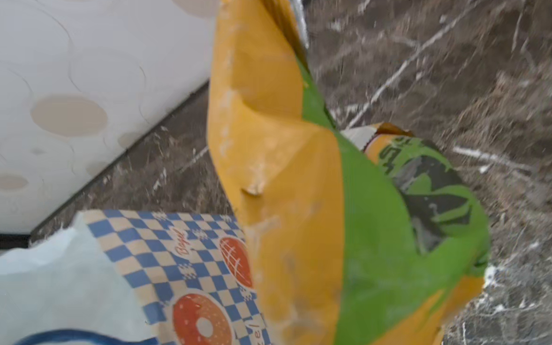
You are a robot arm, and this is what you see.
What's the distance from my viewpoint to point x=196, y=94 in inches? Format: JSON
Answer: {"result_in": 25.0}
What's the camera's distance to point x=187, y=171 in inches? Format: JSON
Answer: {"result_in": 24.0}
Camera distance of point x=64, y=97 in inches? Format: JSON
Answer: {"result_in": 24.5}
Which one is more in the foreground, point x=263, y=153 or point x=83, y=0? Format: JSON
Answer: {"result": "point x=263, y=153"}
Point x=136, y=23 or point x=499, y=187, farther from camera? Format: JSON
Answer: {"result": "point x=136, y=23"}
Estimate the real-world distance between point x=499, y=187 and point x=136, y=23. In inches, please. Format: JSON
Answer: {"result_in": 21.4}
